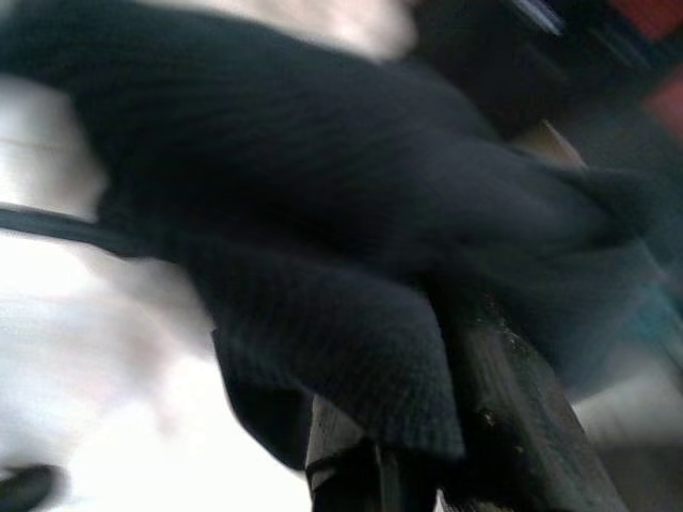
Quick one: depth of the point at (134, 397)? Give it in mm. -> 696
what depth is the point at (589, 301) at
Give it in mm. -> 84
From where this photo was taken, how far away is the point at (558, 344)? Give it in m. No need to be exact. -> 0.08
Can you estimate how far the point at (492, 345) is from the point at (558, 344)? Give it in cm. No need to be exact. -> 3
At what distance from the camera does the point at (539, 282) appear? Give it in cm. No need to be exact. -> 8
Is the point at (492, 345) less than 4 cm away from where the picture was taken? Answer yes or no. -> No.
